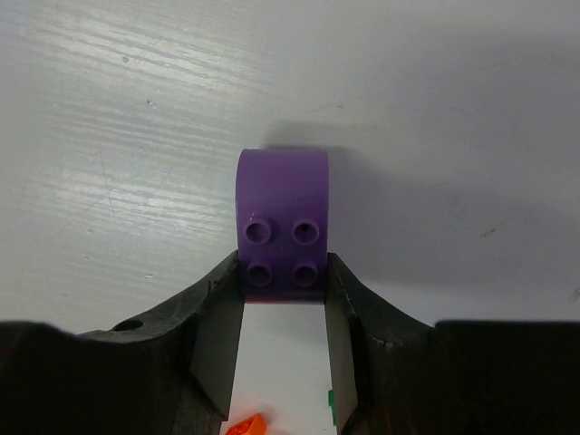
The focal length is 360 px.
Seen from the camera, point [37, 86] lies at a depth of 15.0 centimeters.
Between point [241, 263] and point [214, 359], the one that lies farther from the camera is point [241, 263].
The depth of point [150, 152] is 15.6 centimeters.
The estimated depth of point [322, 111] from the camera is 14.6 centimeters.
The distance from the camera to point [499, 245] is 16.0 centimeters.
From the viewpoint of this photo, point [140, 206] is 16.5 centimeters away.
